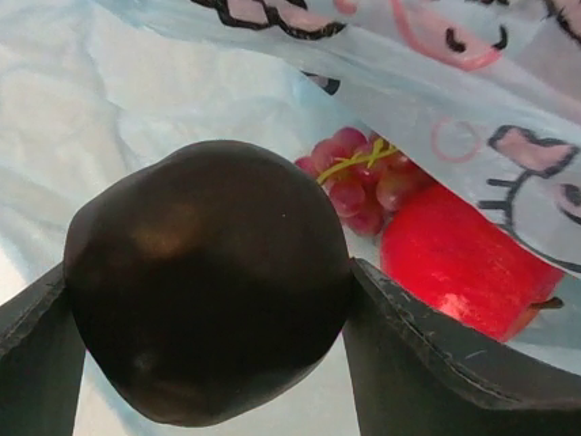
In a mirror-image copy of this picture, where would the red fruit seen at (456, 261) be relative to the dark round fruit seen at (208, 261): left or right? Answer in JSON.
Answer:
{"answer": "left"}
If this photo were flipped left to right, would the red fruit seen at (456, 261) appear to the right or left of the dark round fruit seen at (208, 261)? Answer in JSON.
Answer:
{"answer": "left"}
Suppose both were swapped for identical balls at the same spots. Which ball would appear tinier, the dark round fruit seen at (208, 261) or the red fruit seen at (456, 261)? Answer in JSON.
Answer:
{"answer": "the red fruit"}
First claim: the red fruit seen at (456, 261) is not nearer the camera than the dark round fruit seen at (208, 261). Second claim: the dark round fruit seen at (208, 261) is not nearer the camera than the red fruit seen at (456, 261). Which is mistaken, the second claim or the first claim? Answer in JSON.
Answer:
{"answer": "the second claim"}
